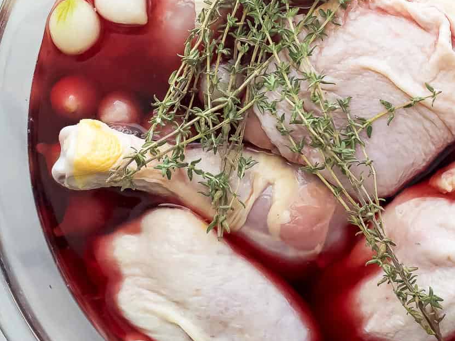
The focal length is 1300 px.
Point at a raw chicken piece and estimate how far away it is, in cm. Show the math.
Position in the image: (255, 208)
Edges: (60, 145), (341, 225)
Size in pixels = sqrt((341 - 60)^2 + (225 - 145)^2) = 292 px
Actual size: about 12.1 cm
Depth = focal length * actual size / size in pixels = 1300 * 12.1 / 292 = 53.9 cm
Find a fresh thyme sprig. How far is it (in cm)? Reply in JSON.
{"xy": [283, 88], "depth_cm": 51.6}
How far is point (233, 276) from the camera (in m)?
0.537
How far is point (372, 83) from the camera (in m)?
0.530
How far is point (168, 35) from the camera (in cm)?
55.1
